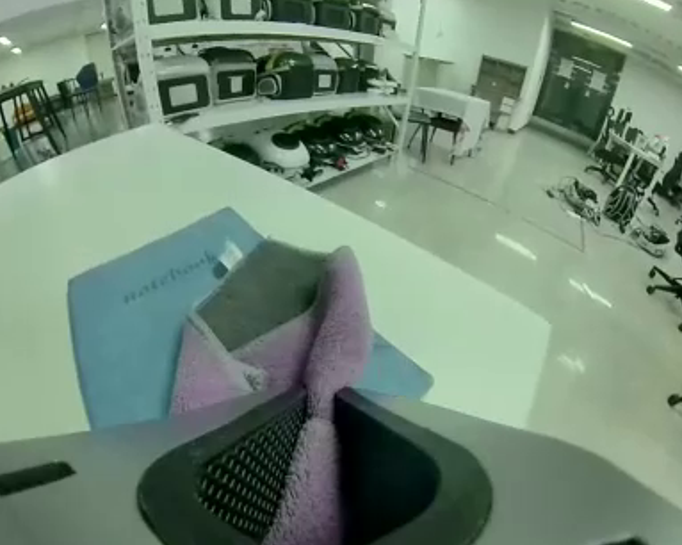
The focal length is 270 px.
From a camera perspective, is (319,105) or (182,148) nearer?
(182,148)

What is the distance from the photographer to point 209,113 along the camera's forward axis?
95.1cm

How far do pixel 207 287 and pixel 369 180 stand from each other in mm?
2067

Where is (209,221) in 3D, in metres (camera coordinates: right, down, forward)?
(-0.111, -0.042, 0.208)

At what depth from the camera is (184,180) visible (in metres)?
0.29

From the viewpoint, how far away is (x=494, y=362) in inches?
6.33

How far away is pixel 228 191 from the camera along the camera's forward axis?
0.28 metres

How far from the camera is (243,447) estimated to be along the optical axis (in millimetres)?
73

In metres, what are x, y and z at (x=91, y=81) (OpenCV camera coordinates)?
(-3.959, -3.018, 2.630)

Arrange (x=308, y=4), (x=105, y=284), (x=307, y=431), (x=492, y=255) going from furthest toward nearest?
(x=492, y=255), (x=308, y=4), (x=105, y=284), (x=307, y=431)

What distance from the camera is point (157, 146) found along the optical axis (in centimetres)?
38.2

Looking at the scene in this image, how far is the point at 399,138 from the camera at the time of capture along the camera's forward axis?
7.243 feet

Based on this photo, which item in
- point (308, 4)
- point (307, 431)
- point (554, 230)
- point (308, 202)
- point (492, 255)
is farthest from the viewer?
point (554, 230)

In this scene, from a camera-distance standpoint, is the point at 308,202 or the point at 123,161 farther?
the point at 123,161

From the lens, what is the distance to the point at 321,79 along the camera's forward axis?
1.42 meters

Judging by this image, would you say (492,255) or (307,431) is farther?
(492,255)

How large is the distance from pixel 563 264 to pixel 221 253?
2.16 m

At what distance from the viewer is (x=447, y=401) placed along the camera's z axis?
0.461ft

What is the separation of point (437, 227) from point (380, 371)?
5.705ft

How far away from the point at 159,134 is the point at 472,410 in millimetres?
646

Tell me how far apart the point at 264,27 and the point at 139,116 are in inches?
26.07

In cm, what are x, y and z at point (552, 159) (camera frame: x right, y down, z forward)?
(336.8, -170.3, 344.8)

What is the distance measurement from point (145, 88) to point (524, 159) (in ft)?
13.66
